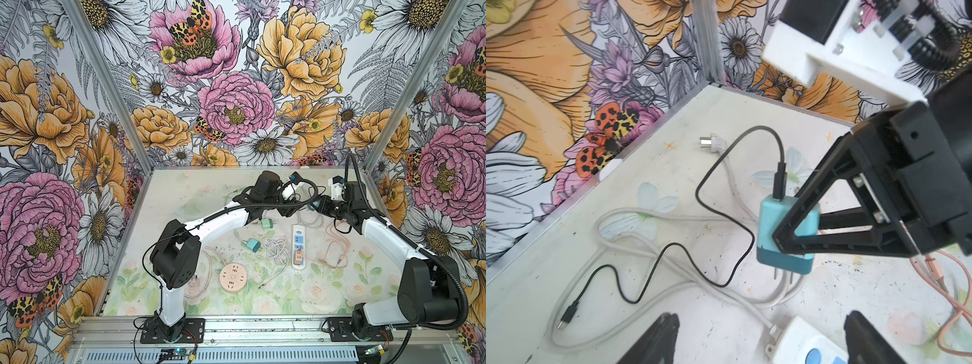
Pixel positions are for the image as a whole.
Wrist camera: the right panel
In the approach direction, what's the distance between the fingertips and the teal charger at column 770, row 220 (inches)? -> 3.1
